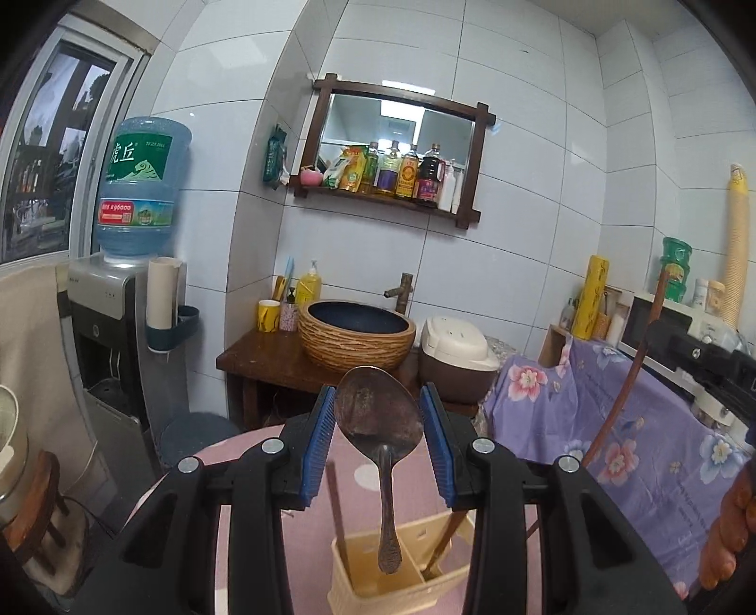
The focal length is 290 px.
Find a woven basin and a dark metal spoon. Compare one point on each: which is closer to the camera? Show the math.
Woven basin: pixel (357, 336), depth ≈ 77.4 cm
Dark metal spoon: pixel (378, 421), depth ≈ 11.7 cm
Compare the depths: 11.7 < 77.4
Closer to the camera: dark metal spoon
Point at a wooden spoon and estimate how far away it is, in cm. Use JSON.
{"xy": [444, 540], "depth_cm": 24.0}
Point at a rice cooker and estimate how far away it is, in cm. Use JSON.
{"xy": [454, 350], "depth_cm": 73.3}
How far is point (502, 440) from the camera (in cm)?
74.2
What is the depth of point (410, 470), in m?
0.497
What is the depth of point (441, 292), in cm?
118.9
